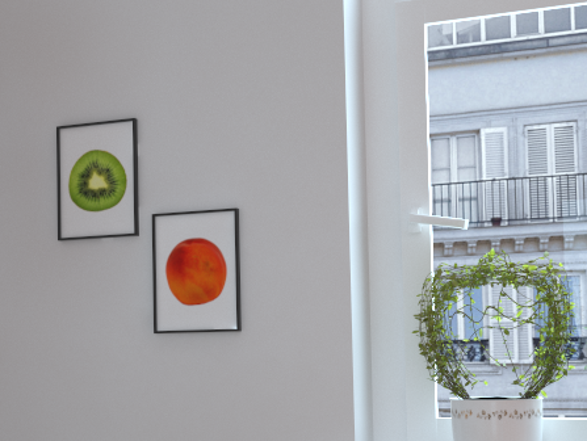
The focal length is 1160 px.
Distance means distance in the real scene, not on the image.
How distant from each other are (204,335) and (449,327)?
0.64 meters

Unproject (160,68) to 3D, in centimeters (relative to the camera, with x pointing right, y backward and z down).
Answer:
(-36, -318, -41)

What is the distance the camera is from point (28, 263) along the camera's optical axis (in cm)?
325

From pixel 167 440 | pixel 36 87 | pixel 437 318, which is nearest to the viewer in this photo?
pixel 437 318

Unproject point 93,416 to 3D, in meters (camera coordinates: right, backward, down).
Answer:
(-0.55, -3.14, 0.54)

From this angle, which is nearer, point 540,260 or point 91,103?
point 540,260

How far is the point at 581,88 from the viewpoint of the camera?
2.99 m

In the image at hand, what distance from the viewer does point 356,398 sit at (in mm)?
2941

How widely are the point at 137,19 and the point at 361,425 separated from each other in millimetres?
1259

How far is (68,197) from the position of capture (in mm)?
3218

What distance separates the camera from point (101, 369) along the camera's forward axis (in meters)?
3.14

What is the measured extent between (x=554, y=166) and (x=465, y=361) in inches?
21.1

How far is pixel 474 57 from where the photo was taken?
3.08 metres

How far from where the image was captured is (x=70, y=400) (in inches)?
125

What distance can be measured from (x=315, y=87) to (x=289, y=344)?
2.18ft

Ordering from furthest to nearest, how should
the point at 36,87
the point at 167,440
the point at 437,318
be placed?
the point at 36,87 → the point at 167,440 → the point at 437,318

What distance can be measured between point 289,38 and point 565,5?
2.26 feet

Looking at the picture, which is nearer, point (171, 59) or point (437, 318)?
point (437, 318)

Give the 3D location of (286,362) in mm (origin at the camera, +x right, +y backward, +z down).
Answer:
(-17, -2980, 365)

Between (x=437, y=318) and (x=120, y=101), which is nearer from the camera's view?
(x=437, y=318)

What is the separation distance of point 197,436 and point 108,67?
1.05 metres

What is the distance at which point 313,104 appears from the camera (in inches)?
119

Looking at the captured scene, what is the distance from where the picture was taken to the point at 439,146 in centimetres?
309
